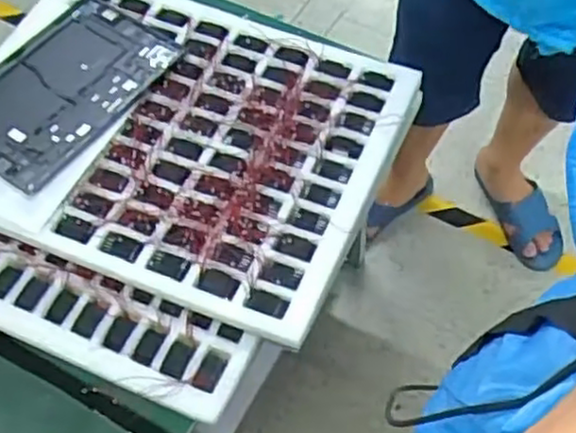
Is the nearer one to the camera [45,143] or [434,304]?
[45,143]

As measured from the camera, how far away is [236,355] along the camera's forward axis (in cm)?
73.5

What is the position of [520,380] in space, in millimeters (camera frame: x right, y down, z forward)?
(140, 99, 436)

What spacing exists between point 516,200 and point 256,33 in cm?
70.3

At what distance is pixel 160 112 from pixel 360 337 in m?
0.640

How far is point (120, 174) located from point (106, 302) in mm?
144

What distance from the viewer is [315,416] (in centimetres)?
126.0

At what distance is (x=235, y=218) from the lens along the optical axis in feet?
2.599

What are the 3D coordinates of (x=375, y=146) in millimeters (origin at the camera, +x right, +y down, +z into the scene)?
(99, -79, 826)

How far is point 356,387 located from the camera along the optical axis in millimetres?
1289

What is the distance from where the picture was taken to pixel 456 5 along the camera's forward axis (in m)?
0.868

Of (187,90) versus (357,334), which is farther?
(357,334)

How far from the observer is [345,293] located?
4.510ft

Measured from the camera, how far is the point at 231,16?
959 mm

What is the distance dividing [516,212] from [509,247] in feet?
0.231

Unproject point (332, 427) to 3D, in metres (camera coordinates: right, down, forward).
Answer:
(0.076, 0.357, 1.249)

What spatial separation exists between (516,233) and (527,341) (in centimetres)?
97.2

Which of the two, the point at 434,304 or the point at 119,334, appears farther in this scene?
the point at 434,304

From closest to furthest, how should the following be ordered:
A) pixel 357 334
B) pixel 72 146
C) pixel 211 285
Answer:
pixel 211 285 → pixel 72 146 → pixel 357 334

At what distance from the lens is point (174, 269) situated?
2.524 feet

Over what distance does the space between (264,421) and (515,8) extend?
79.1cm

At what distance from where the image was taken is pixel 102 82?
90.1 centimetres

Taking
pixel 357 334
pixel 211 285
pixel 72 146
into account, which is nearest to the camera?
pixel 211 285
